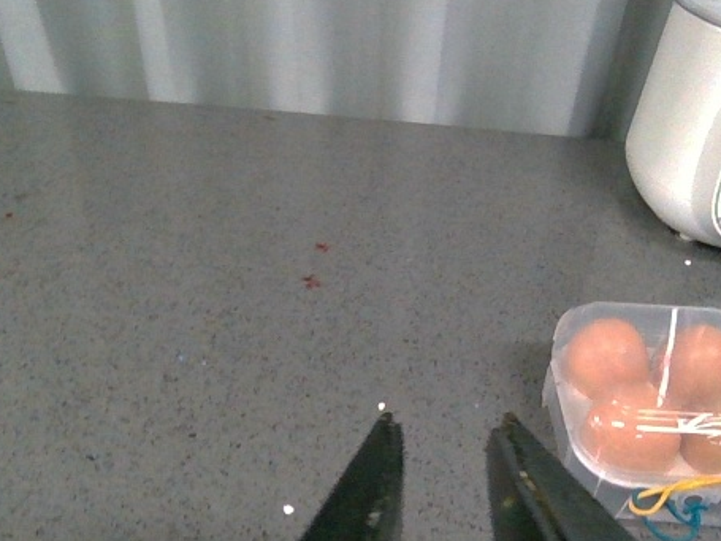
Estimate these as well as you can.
in the picture how much farther away the point at (232, 122) is than the point at (213, 379)
Measure in inches.
=> 14.2 inches
Is the point at (477, 413) nearer to the camera than the point at (376, 18), or the other way round?
=> the point at (477, 413)
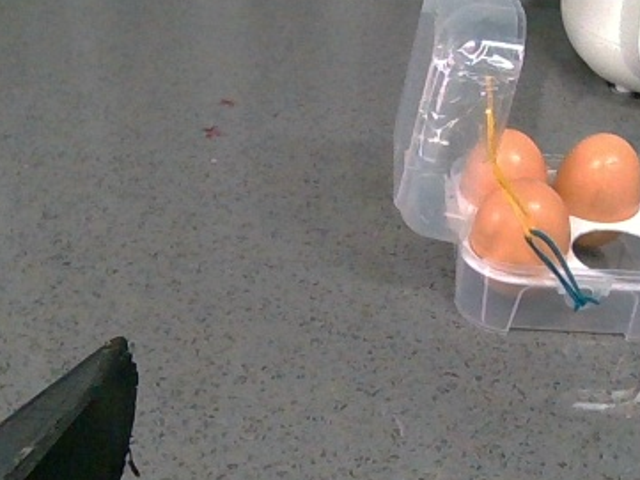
in the picture how much farther away the point at (197, 45) is than the point at (585, 388)
Measure in inches.
=> 13.2 inches
Is the point at (538, 429) nearer to the camera than the point at (13, 287), or the other way round?
=> the point at (538, 429)
